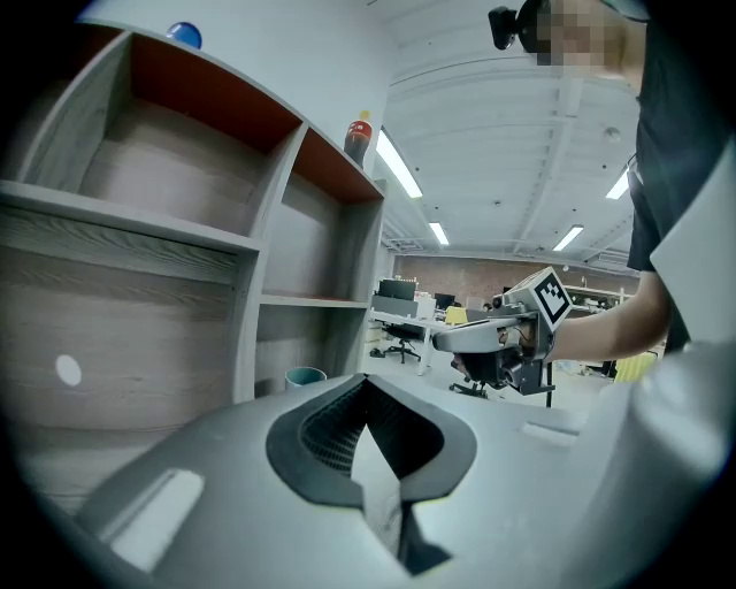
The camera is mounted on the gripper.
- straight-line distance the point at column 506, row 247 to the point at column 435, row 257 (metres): 1.89
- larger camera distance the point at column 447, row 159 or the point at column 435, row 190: point at column 435, row 190
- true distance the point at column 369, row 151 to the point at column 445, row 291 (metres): 4.45
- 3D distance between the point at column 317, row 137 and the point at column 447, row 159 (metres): 2.42
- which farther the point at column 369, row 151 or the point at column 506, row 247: point at column 506, row 247
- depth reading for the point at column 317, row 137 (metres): 0.23
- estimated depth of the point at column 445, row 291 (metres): 4.42
